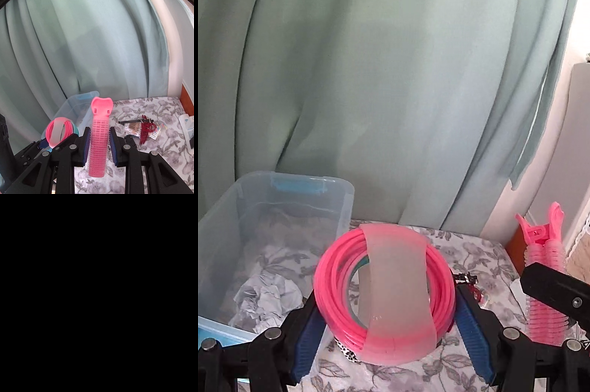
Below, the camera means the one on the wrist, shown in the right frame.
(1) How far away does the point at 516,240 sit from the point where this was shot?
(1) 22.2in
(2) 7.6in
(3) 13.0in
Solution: 1
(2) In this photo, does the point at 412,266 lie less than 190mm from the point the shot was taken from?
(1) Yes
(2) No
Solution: 1
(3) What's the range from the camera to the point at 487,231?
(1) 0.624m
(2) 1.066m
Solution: 1
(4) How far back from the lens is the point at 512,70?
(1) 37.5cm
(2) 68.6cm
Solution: 1
